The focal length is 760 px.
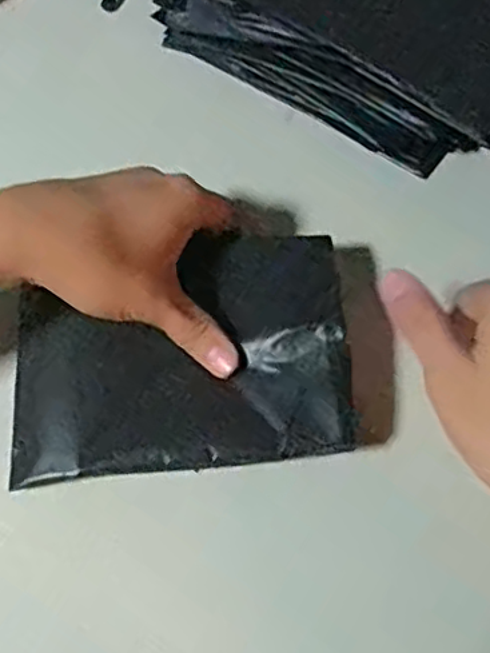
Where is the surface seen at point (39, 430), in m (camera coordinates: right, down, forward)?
(-0.104, 0.052, 0.377)

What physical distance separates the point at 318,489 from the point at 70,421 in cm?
13.1

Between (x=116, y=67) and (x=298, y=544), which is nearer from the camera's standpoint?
(x=298, y=544)

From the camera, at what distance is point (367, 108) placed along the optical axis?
46.6cm

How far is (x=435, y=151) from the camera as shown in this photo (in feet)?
1.537

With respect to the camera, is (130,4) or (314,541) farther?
(130,4)

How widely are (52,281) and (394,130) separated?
241 mm

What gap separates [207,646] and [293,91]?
33.3cm

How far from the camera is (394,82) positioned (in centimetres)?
44.8

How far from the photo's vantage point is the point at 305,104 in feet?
1.612

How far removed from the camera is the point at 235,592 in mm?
376

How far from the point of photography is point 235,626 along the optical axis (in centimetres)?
36.9

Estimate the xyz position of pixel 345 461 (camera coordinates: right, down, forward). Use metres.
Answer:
(0.051, 0.068, 0.395)

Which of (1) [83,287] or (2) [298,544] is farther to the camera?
(2) [298,544]

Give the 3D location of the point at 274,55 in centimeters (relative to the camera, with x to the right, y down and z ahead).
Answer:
(1.9, -17.3, 47.8)

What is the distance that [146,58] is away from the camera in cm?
52.0

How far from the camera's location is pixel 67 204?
33.2 centimetres

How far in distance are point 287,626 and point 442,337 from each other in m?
0.157

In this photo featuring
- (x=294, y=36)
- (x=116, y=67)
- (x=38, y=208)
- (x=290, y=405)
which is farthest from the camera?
(x=116, y=67)

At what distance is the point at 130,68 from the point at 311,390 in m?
0.279

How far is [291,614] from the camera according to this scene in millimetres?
370

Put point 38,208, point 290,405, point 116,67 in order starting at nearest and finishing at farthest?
point 38,208 → point 290,405 → point 116,67
